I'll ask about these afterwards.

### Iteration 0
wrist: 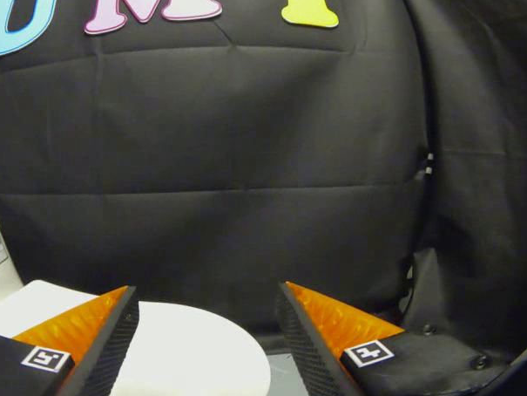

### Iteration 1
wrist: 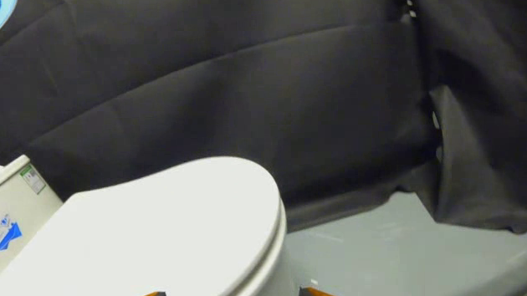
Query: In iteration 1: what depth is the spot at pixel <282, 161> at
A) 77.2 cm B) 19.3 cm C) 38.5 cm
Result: A
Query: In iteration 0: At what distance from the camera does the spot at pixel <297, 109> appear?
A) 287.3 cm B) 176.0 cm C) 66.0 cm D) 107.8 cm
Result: C
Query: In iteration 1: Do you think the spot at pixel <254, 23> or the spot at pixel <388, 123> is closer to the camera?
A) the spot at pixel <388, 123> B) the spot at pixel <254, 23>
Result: B
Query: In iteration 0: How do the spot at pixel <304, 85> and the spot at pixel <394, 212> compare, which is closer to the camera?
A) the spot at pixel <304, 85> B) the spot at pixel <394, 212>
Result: A
